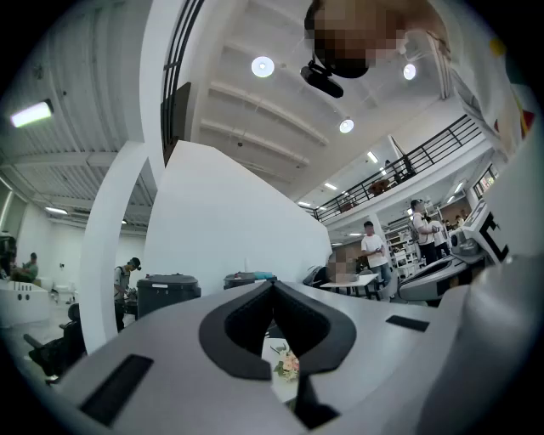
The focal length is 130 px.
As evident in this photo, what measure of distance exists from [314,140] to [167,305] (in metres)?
7.66

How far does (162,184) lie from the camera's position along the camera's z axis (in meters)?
1.81

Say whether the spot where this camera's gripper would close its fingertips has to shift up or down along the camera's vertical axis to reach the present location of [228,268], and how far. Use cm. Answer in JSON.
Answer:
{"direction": "down", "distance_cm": 74.0}

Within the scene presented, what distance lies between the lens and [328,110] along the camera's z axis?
4.32m

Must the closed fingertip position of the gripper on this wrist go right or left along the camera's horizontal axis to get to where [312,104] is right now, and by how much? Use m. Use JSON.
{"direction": "right", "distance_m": 1.618}

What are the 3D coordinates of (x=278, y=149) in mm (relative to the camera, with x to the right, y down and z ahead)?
(278, -3526, 5994)

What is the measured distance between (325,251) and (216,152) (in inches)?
148.44

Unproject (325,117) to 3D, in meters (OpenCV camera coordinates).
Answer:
(2.357, -4.584, 4.676)

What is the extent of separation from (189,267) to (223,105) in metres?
5.70

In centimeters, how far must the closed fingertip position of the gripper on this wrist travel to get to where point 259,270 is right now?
227.5

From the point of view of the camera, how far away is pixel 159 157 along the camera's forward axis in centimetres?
151.0

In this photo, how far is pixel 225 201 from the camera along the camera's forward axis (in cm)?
235.4

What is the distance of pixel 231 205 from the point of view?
2398 mm

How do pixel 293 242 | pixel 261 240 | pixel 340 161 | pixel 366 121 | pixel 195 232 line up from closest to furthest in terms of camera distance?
pixel 195 232
pixel 261 240
pixel 293 242
pixel 366 121
pixel 340 161

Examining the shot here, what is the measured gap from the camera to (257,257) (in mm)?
2265

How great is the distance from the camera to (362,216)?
4645mm

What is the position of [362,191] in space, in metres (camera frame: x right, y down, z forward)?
(4.030, -1.236, 5.035)

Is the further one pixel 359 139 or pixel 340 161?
pixel 340 161

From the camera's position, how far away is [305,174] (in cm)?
780.7

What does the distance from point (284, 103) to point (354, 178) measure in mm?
6213

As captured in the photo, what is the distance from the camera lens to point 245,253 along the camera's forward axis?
218.0 centimetres

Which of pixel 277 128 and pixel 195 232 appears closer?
pixel 195 232

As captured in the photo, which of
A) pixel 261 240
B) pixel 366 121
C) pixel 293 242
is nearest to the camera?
pixel 261 240

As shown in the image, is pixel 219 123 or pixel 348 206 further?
pixel 348 206

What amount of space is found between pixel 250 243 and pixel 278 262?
2.211 ft

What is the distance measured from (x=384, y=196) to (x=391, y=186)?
86.0cm

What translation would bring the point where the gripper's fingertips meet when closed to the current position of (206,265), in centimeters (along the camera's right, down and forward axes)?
(-102.8, 66.0, 166.6)
